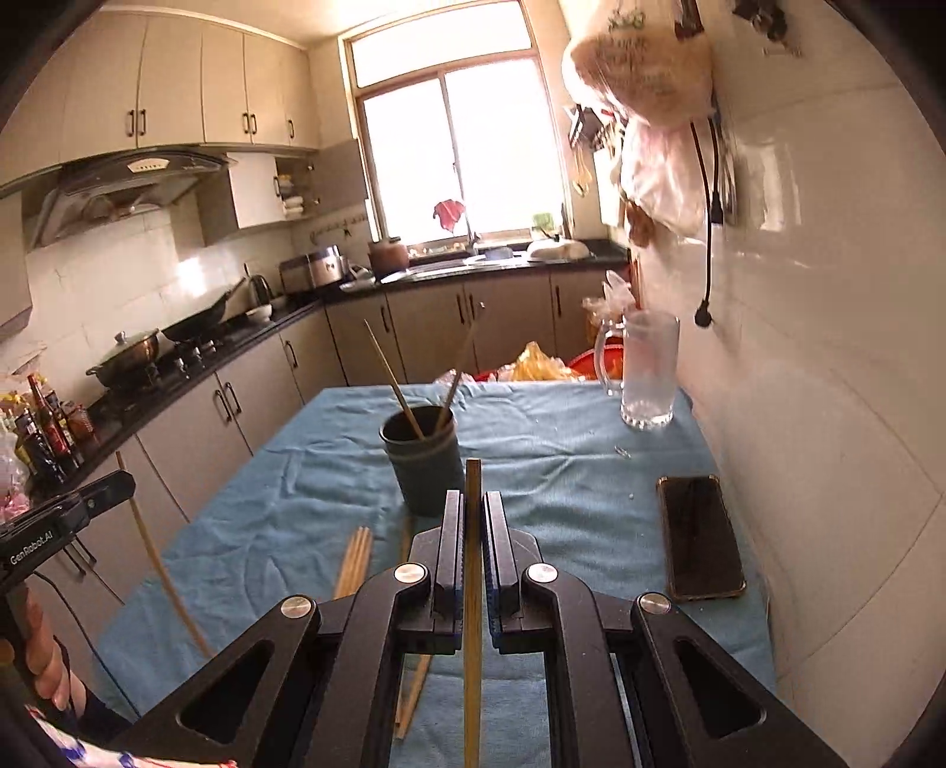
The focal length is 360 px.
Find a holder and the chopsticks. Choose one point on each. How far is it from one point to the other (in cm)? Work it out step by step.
Holder: at (423, 461), depth ≈ 36.2 cm
Chopsticks: at (355, 559), depth ≈ 34.8 cm
Difference in the image plane ≈ 12.9 cm
Depth difference = 36.2 − 34.8 = 1.4 cm
Straight-line distance = √(difference in the image plane² + depth difference²) = √(12.9² + 1.4²) = 13.0 cm
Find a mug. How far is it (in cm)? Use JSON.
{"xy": [648, 372], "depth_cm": 44.4}
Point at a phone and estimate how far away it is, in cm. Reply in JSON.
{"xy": [701, 535], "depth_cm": 29.0}
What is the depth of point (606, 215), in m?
1.454
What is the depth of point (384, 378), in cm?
183.9
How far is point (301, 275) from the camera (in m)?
1.597
